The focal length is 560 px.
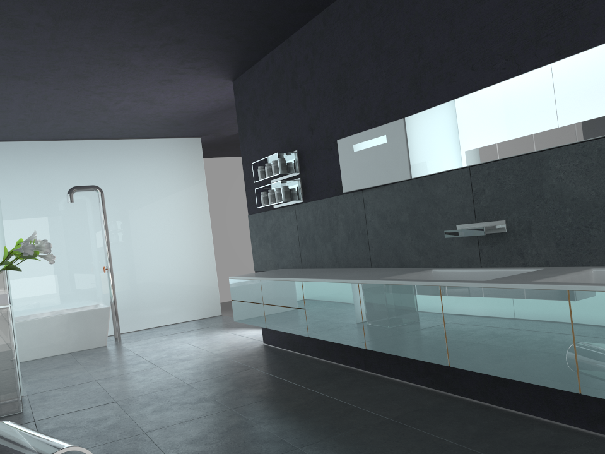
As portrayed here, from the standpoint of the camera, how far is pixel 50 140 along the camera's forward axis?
10363 mm

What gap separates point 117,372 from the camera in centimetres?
719

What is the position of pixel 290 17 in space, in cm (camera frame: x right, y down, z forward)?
(-13, -221, 594)

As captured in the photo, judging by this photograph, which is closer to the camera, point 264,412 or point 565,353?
point 565,353

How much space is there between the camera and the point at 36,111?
835 cm

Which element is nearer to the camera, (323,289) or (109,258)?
(323,289)

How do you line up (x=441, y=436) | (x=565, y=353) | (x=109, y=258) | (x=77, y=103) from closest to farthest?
(x=565, y=353) → (x=441, y=436) → (x=77, y=103) → (x=109, y=258)

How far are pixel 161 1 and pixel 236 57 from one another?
187 cm

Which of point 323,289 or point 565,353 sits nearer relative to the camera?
point 565,353

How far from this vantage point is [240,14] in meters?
5.69

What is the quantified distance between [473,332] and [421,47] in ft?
8.06

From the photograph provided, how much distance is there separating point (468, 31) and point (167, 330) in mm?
8062

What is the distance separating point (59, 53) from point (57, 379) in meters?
4.05

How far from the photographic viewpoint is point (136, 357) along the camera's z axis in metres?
8.14

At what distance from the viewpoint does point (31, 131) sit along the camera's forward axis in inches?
376

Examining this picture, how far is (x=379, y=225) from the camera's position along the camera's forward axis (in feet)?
17.5

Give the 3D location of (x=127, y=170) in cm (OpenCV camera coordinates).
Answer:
(-345, -111, 1102)

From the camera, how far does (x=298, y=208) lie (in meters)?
6.70

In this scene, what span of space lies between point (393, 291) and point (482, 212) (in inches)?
35.9

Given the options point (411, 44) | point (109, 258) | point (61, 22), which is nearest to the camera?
point (411, 44)

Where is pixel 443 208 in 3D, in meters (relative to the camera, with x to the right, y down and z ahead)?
(1.15, -0.15, 4.58)

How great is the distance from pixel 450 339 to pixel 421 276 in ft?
3.30

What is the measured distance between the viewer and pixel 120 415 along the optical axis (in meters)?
5.25
